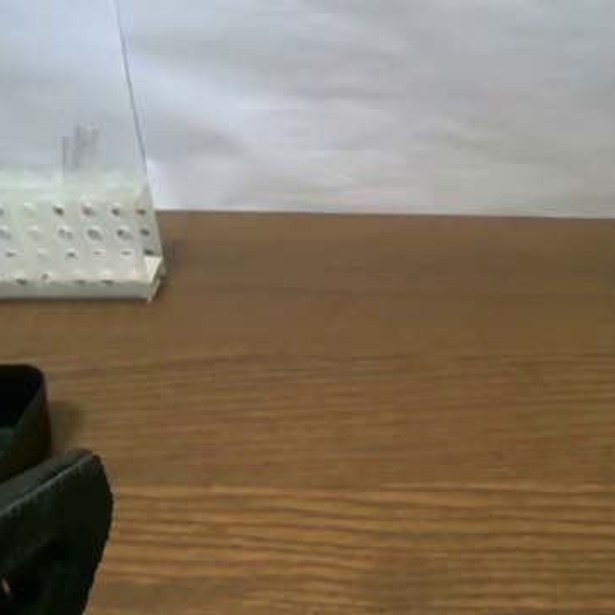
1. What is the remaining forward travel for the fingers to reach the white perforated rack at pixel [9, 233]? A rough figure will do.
0.33 m.
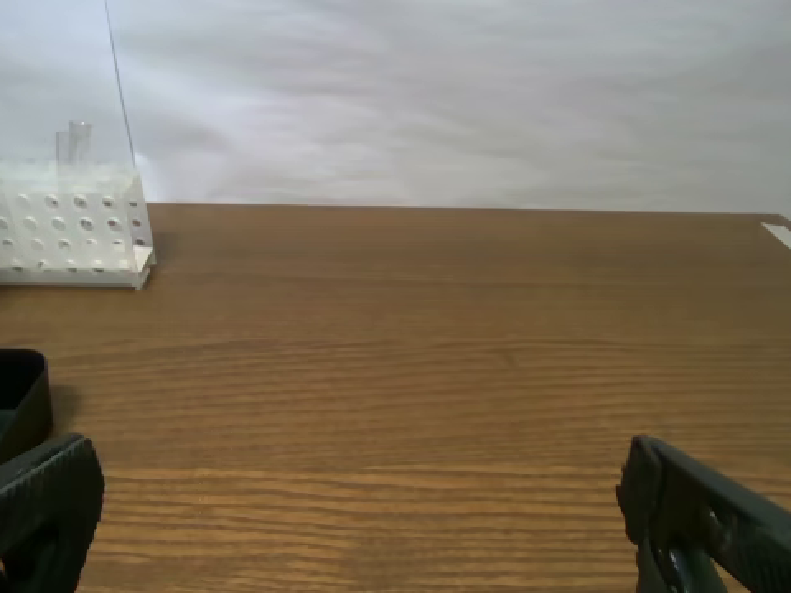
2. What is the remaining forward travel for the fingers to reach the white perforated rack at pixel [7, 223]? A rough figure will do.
0.33 m.
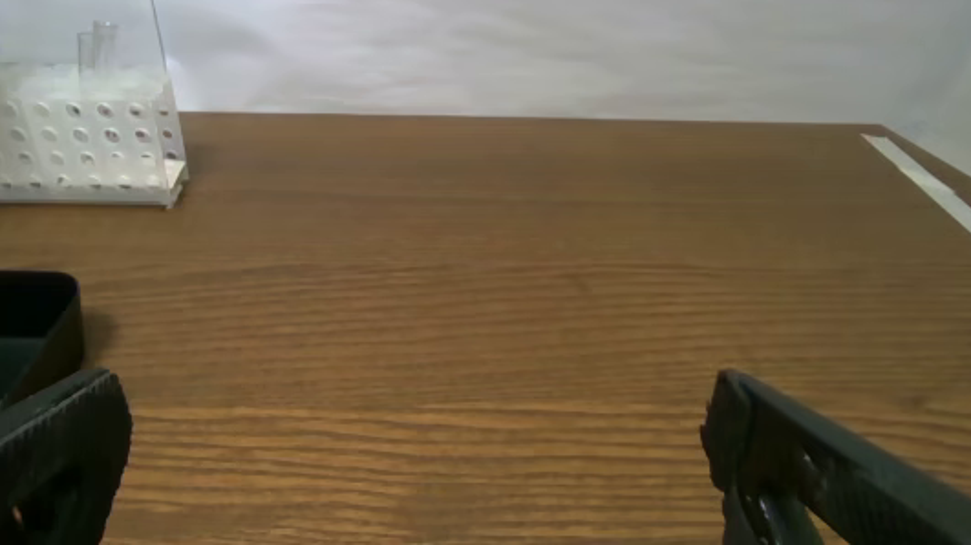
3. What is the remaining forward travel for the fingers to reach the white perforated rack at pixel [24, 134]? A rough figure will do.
0.33 m.
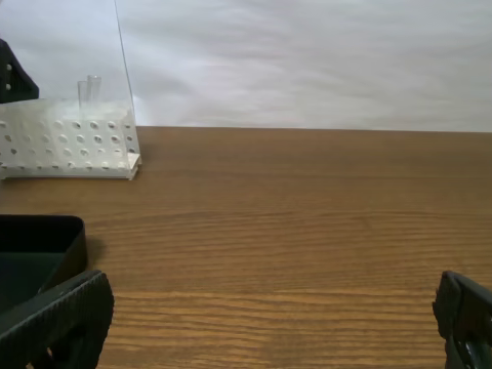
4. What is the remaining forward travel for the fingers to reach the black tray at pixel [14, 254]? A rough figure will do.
0.18 m.
